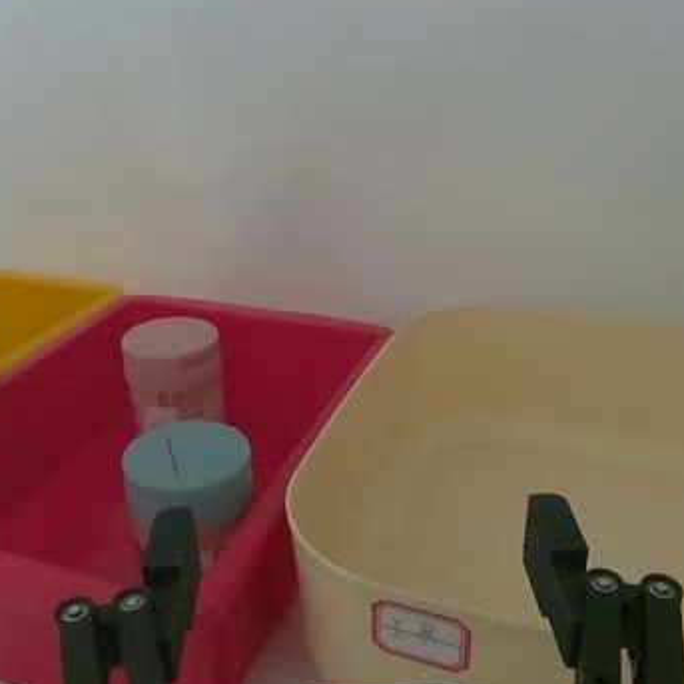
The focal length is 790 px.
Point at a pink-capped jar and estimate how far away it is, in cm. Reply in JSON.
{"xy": [174, 349], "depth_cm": 39.0}
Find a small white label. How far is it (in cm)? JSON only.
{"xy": [407, 633], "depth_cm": 24.6}
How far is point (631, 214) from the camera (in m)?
0.451
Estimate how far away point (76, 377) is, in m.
0.439
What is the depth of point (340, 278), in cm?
52.9
